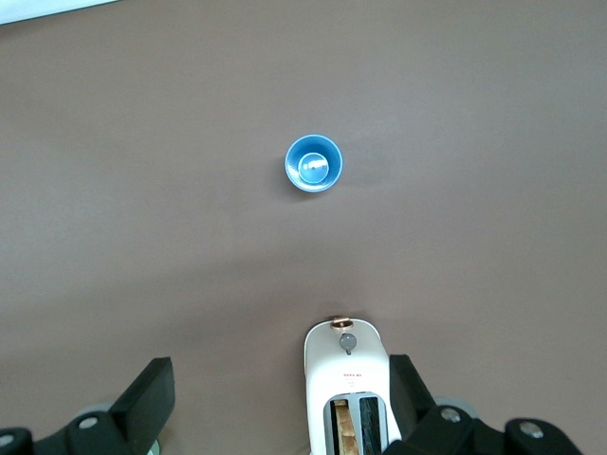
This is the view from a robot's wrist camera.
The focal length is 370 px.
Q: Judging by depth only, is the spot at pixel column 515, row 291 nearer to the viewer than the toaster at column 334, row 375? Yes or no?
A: No
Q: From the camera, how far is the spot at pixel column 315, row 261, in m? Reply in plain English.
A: I'd estimate 0.652 metres.
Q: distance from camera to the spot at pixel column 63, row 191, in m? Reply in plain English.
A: It's about 0.650 metres away.
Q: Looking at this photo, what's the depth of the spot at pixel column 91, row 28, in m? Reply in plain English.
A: It's about 0.619 metres away.
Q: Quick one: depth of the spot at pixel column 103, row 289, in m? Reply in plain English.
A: Its depth is about 0.668 metres.
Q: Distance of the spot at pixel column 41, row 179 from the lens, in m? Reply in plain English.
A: Somewhere near 0.648 metres.
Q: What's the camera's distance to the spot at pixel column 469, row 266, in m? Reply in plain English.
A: 0.645 metres or so.
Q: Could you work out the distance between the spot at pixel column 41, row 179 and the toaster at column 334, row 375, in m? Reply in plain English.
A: About 0.605 metres.
